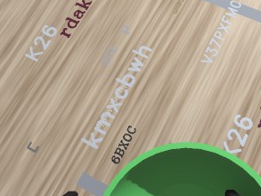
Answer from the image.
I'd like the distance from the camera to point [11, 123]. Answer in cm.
Roughly 20.1 cm.
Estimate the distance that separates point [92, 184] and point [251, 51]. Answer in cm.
Around 14.2 cm, point to point.
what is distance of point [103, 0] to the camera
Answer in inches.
8.4 in, roughly.
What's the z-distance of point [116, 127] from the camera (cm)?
The depth is 18.6 cm.
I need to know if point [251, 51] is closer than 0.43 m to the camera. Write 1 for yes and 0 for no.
1
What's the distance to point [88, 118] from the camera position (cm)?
I'd say 19.1 cm.
